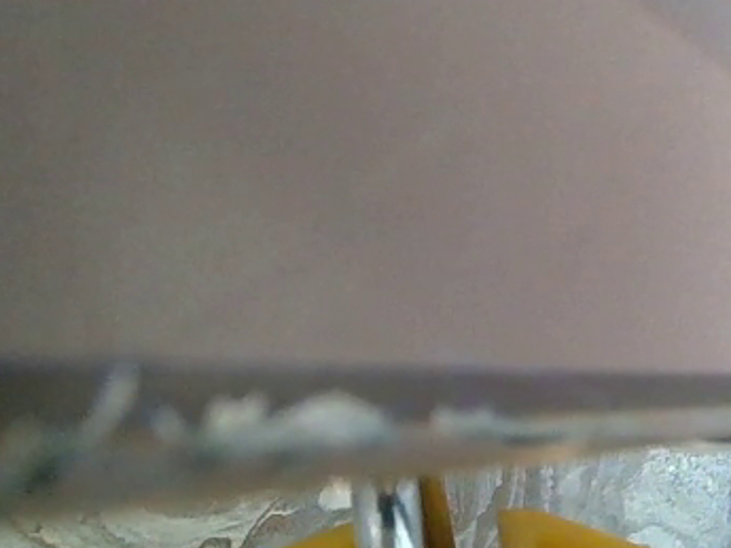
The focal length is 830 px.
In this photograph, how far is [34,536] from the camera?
0.11 metres

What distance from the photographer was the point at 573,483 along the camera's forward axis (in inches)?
8.11

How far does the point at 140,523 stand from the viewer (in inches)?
4.89

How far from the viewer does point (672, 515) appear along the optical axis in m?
0.25
